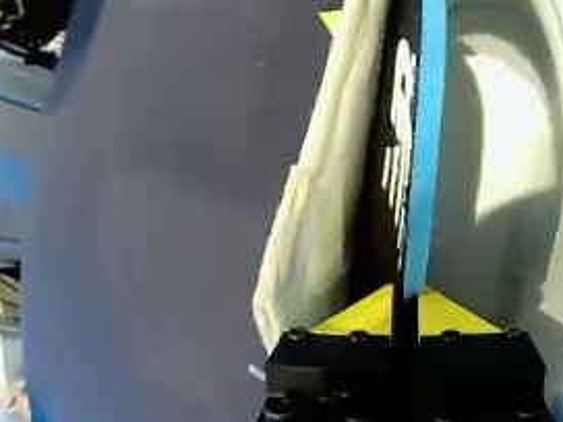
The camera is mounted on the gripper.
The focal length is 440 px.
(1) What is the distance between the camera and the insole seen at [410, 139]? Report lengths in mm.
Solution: 98 millimetres
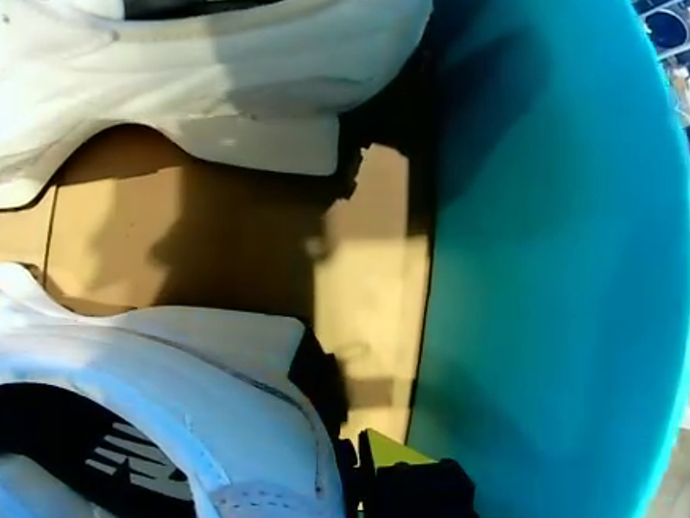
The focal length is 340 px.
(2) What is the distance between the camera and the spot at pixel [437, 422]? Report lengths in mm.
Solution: 138 millimetres
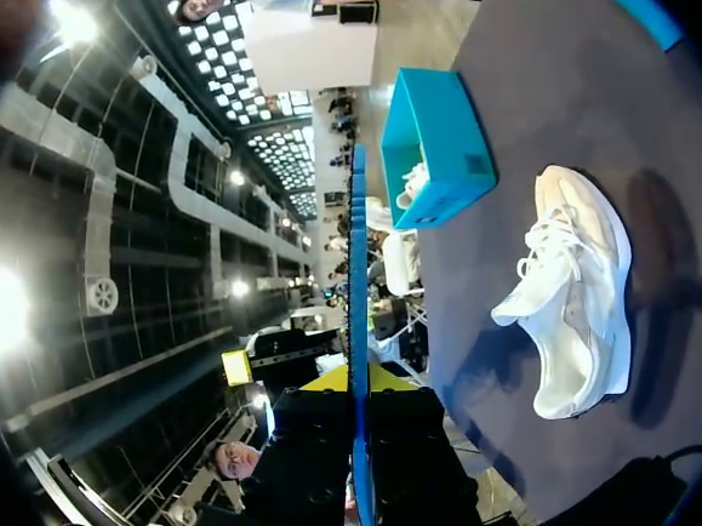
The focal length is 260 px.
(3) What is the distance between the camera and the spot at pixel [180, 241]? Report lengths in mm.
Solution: 4764 millimetres
